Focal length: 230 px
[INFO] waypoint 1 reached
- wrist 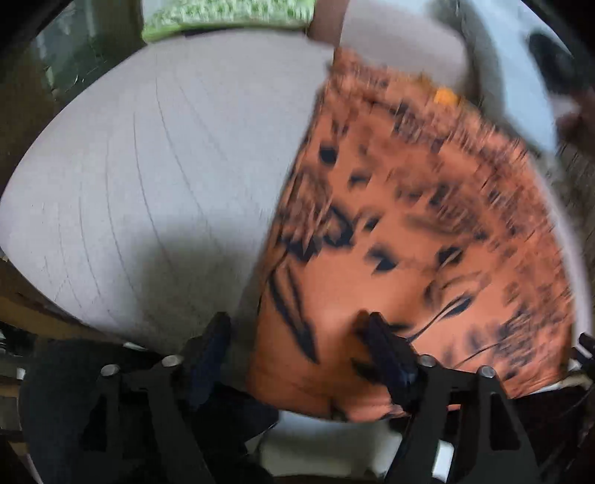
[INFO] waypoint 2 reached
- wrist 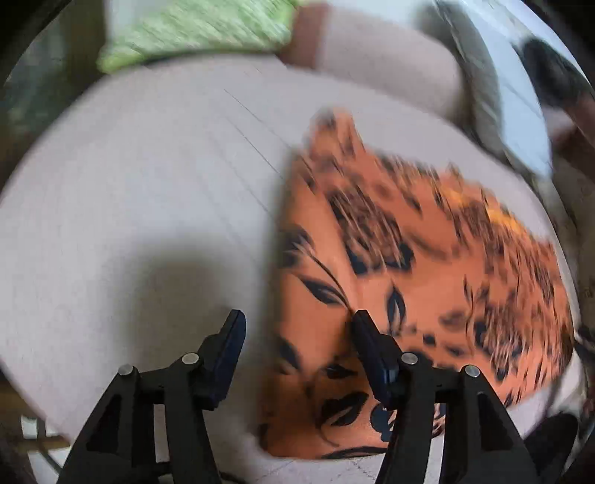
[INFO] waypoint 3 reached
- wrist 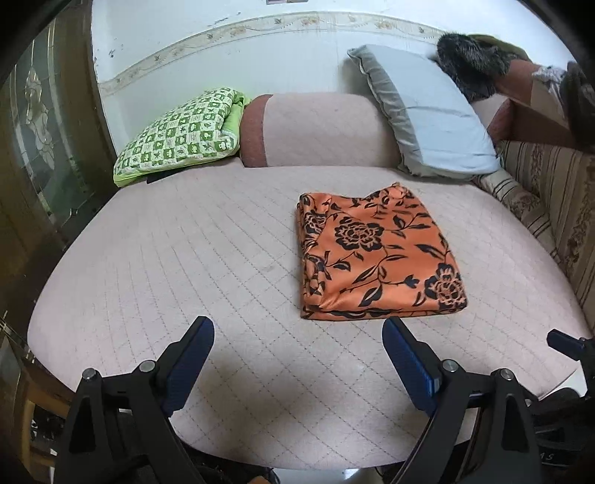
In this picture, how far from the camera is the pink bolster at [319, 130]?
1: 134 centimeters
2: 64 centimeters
2: 64 centimeters
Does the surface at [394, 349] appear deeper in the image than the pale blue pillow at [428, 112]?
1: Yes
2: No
2: No
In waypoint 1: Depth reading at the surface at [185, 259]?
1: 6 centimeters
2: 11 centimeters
2: 11 centimeters
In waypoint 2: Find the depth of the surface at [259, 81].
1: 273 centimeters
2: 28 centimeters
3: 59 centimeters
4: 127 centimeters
2: 28 centimeters
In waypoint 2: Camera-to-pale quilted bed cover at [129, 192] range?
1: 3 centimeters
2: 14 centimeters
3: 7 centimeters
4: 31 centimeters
2: 14 centimeters
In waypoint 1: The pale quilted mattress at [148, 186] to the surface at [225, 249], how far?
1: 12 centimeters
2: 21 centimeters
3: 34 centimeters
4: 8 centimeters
4: 8 centimeters
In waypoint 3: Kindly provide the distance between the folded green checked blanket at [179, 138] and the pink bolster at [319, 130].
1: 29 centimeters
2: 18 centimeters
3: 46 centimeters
3: 46 centimeters
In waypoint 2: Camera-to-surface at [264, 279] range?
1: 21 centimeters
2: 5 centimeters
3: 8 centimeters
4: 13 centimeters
4: 13 centimeters
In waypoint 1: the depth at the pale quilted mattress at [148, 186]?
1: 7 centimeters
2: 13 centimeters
2: 13 centimeters
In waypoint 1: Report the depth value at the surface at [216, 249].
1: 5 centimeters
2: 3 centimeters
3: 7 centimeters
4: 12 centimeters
4: 12 centimeters
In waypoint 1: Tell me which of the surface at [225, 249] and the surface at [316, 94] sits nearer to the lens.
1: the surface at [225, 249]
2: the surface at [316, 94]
1: the surface at [225, 249]
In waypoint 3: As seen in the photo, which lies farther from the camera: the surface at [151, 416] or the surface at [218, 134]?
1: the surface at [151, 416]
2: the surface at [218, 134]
2: the surface at [218, 134]
